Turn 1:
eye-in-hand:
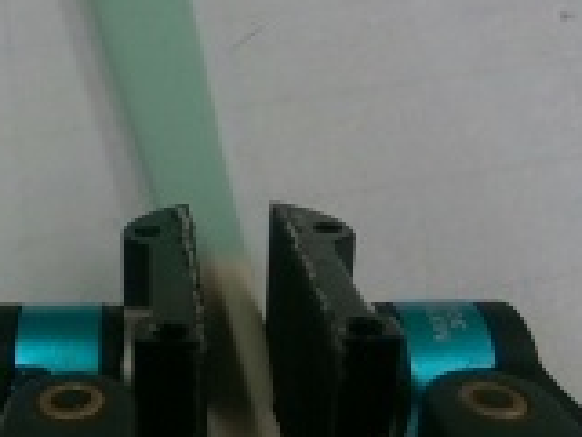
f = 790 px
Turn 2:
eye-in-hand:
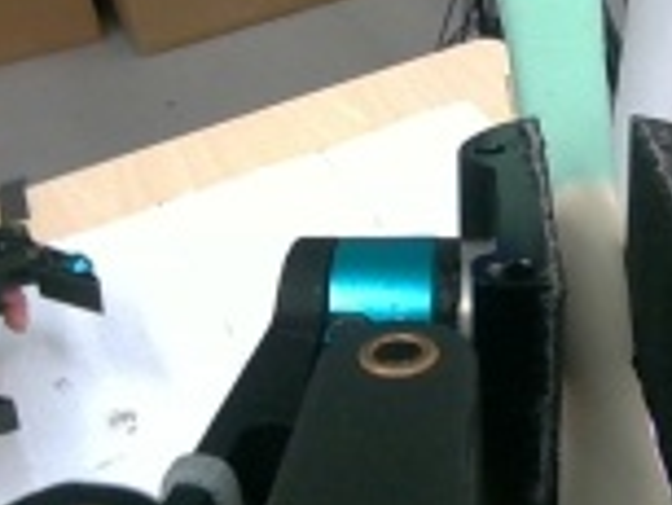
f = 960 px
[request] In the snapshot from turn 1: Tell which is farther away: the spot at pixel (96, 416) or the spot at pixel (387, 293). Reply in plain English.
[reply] Looking at the spot at pixel (96, 416) and the spot at pixel (387, 293), the one further back is the spot at pixel (387, 293).
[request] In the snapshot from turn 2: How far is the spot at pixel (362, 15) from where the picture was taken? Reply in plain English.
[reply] From where the picture was taken, the spot at pixel (362, 15) is about 86.9 inches away.
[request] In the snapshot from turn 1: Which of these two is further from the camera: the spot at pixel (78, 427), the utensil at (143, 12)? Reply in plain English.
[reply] Measured from the camera, the farther of the spot at pixel (78, 427) and the utensil at (143, 12) is the utensil at (143, 12).
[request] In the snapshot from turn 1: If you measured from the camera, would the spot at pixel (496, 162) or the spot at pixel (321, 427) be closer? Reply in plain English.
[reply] Depth-wise, of the spot at pixel (496, 162) and the spot at pixel (321, 427), the nearer is the spot at pixel (321, 427).
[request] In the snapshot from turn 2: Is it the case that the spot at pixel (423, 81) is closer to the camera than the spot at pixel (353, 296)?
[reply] no
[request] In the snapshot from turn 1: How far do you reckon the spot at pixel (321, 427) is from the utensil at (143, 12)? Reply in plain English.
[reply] The real-world distance between the spot at pixel (321, 427) and the utensil at (143, 12) is approximately 3.4 inches.
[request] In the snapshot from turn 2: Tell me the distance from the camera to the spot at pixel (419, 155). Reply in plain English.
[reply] The spot at pixel (419, 155) has a depth from the camera of 29.3 inches.
